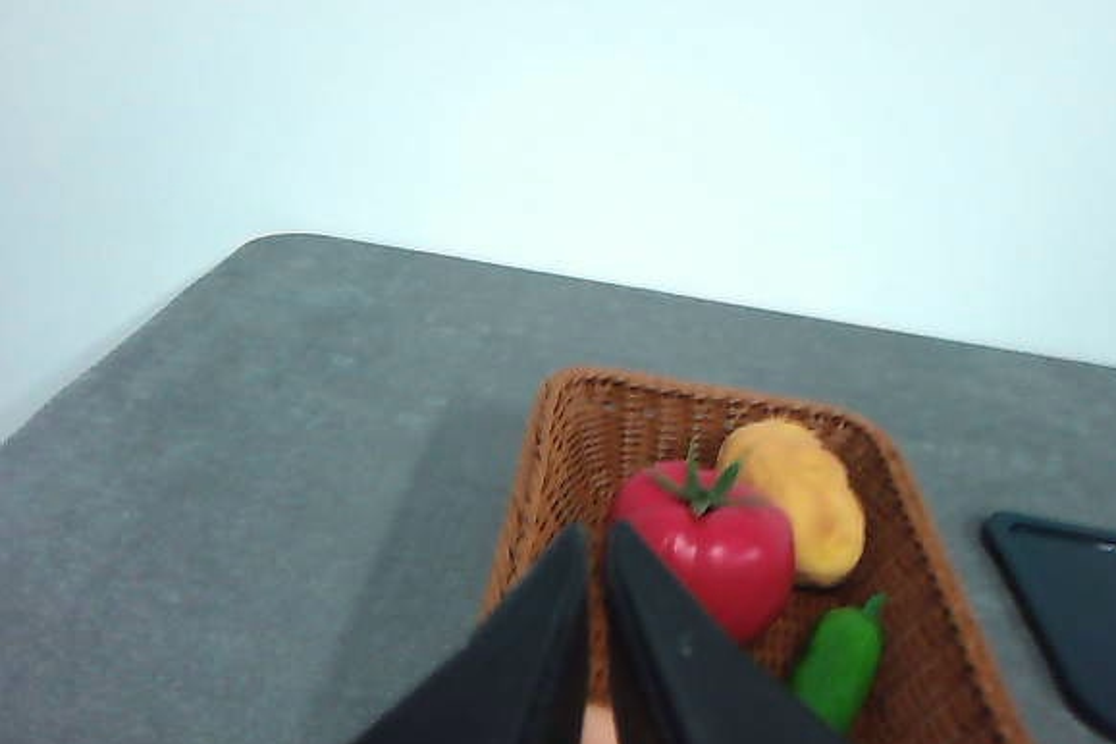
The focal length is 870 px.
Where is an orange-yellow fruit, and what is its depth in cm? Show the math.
Pixel: (802, 494)
Edges: (751, 422), (852, 568)
Apparent size = sqrt((852 - 751)**2 + (568 - 422)**2) = 178 px
Physical size ~ 8.8 cm
Depth = focal length * physical size / apparent size = 870 * 8.8 / 178 = 43.0 cm
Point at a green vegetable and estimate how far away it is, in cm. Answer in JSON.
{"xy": [841, 662], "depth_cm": 35.5}
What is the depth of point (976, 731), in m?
0.321
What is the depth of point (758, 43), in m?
0.693
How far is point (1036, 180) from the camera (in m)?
0.740
